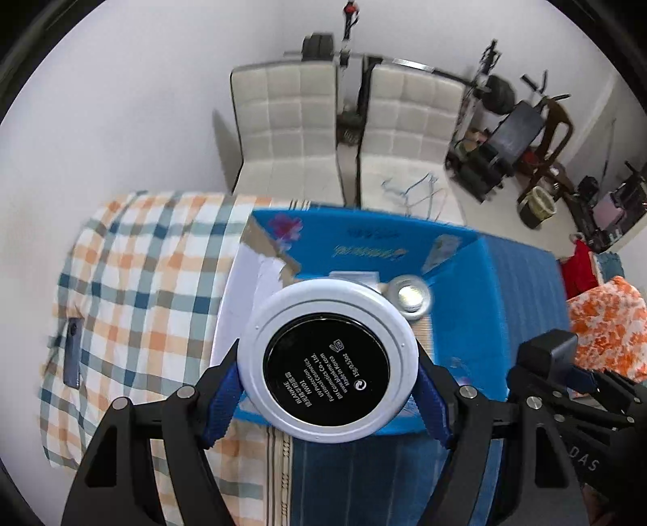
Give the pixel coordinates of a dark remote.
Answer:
[74,352]

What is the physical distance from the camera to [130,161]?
0.474 meters

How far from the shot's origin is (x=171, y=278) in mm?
374

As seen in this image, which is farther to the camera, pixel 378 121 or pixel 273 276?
pixel 378 121

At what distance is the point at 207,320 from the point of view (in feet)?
1.160

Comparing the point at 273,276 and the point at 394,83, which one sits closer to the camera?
the point at 273,276

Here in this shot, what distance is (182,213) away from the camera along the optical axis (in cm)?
43.3

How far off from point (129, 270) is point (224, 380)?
0.455m

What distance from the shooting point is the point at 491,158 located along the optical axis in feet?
4.026

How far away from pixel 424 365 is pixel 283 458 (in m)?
0.304

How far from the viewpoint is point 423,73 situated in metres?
0.639

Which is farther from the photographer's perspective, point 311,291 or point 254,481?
point 254,481

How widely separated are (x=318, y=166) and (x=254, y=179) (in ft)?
0.846

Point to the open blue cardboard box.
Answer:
[497, 291]

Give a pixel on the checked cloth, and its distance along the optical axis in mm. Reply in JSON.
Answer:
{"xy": [141, 282], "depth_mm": 365}

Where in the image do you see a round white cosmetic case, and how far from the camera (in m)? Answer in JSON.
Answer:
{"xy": [328, 360], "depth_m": 0.087}

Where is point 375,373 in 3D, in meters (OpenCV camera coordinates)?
(0.018, 0.036, 0.085)

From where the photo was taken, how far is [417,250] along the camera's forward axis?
0.336 metres

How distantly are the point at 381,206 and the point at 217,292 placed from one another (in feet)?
2.102

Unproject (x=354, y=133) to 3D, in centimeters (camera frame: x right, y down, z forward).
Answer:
(20.7, -101.9, 156.4)

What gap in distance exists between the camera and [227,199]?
1.486 feet
